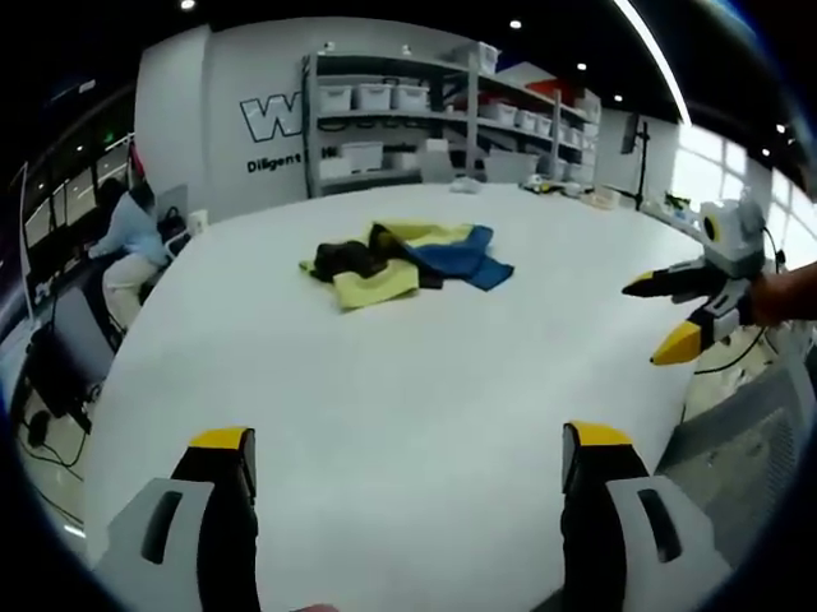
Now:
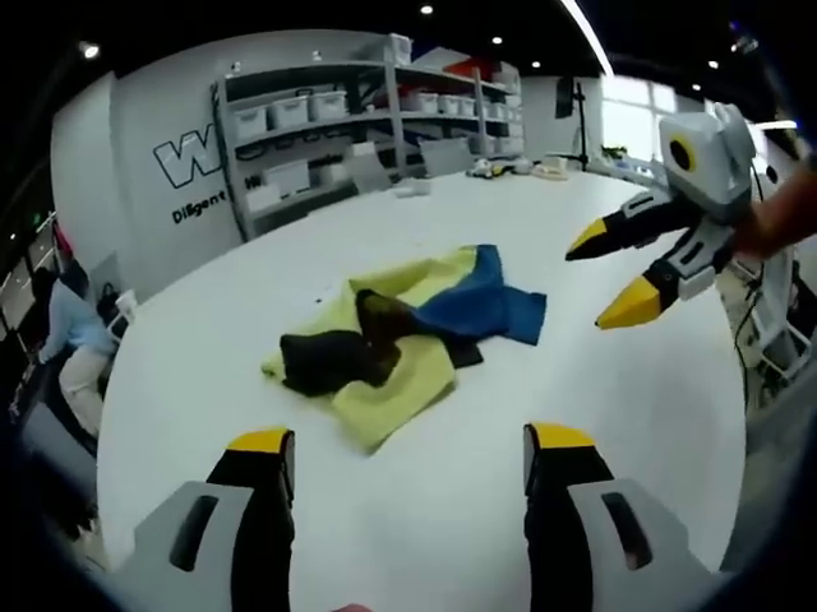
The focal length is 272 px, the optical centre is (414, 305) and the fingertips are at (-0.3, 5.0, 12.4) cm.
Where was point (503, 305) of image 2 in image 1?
[477, 265]
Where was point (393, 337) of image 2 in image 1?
[388, 257]
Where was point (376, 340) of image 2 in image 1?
[378, 257]
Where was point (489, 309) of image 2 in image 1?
[463, 263]
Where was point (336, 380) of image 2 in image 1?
[341, 269]
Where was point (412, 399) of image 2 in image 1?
[384, 291]
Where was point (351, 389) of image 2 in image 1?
[348, 275]
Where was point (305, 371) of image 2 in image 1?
[324, 262]
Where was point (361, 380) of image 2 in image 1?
[356, 272]
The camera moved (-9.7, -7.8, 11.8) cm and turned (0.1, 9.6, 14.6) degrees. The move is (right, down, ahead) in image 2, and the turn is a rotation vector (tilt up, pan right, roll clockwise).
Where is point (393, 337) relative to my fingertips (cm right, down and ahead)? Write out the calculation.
In image 1: (388, 257)
Lens distortion: small
With the camera's turn undone = (388, 257) rotated by (-0.1, -9.6, -14.6) degrees = (330, 270)
Shift in y = 270 - 337 = -67 px
Pixels from centre = 270 - 305 = -35 px
Depth = (focal length * move down - pixels from centre * move ahead) / shift = (272 * (-7.8) - (-35) * 11.8) / (-67) = (-2121.6 - (-413)) / (-67) = -1708.6 / (-67) = 25.5 cm
Right of the camera = (x - centre x) * depth / focal length = (393 - 414) * 25.5 / 272 = -2.0 cm
Down from the camera = (y - centre y) * depth / focal length = (337 - 305) * 25.5 / 272 = 3.0 cm
From the fingertips = (right, down, depth) - fingertips = (-2.0, 3.0, 25.5) - (-0.3, 5.0, 12.4) = (-1.7, -2.0, 13.1) cm
Between the fingers? no
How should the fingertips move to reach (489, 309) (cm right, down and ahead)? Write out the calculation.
In image 1: (463, 263)
Lens distortion: small
With the camera's turn undone = (463, 263) rotated by (-0.1, -9.6, -14.6) degrees = (405, 259)
Shift in x = 405 - 489 = -84 px
Pixels from centre = 405 - 414 = -9 px
Depth = (focal length * move right - pixels from centre * move ahead) / shift = (272 * (-9.7) - (-9) * 11.8) / (-84) = (-2638.4 - (-106.2)) / (-84) = -2532.2 / (-84) = 30.1 cm
Right of the camera ~ 8.6 cm
Down from the camera ~ 0.4 cm
From the fingertips = (right, down, depth) - fingertips = (8.6, 0.4, 30.1) - (-0.3, 5.0, 12.4) = (8.9, -4.6, 17.7) cm
Between the fingers? no
